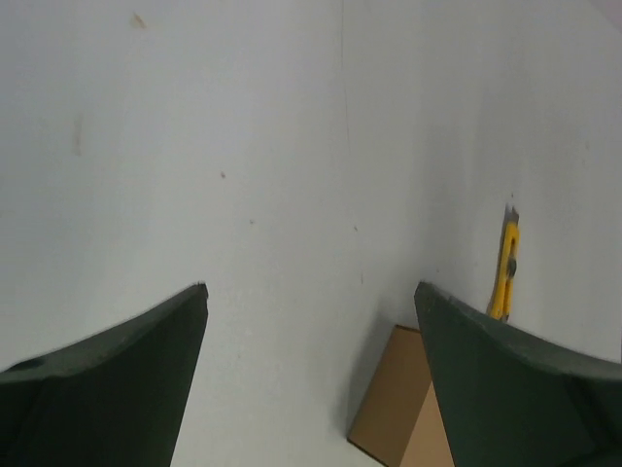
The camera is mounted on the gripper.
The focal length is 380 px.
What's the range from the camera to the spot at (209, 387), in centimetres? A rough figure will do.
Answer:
Approx. 27 centimetres
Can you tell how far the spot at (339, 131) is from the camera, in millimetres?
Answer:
Approx. 330 millimetres
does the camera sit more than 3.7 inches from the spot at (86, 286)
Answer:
Yes
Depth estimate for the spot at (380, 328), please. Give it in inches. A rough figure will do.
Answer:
Approx. 14 inches
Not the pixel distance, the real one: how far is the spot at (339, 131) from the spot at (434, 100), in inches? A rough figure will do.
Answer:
Approx. 5 inches
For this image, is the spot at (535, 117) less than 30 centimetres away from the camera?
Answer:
No
